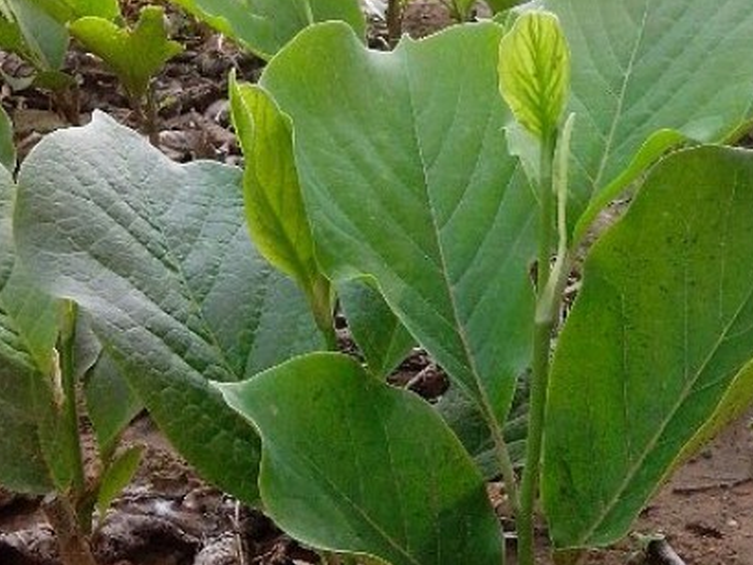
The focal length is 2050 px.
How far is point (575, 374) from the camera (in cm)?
63.8
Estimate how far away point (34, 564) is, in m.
0.784
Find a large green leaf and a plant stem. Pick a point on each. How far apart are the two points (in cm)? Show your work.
Large green leaf: pixel (417, 190), depth ~ 66.2 cm
Plant stem: pixel (538, 378), depth ~ 61.7 cm
Gap across the image ~ 6.9 cm
Depth gap = 66.2 - 61.7 = 4.5 cm
Distance = sqrt(gap across the image**2 + depth gap**2) = sqrt(6.9**2 + 4.5**2) = 8.2 cm
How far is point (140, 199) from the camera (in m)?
0.667
